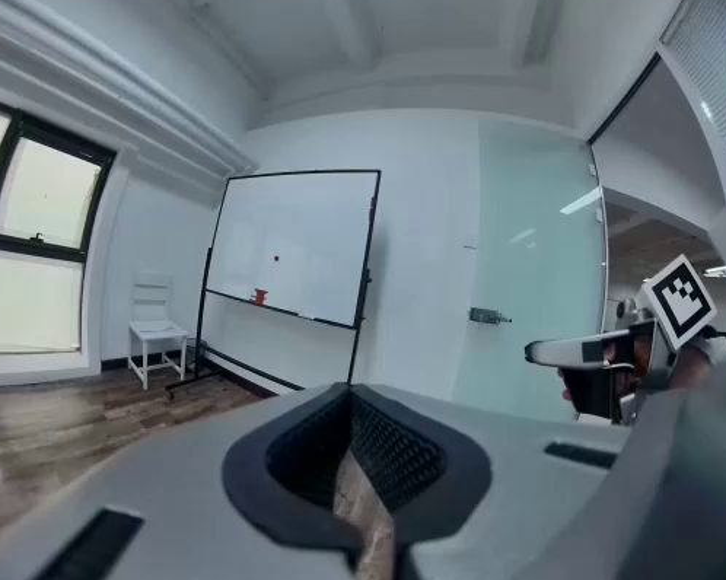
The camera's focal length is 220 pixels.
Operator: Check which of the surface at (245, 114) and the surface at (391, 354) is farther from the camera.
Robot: the surface at (245, 114)
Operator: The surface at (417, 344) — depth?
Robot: 4.6 ft
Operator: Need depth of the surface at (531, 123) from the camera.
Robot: 4.0 ft
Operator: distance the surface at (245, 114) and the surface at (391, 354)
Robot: 9.3 ft
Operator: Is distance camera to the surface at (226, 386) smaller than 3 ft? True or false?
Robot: false
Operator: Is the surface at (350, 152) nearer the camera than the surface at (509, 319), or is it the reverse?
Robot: the surface at (509, 319)
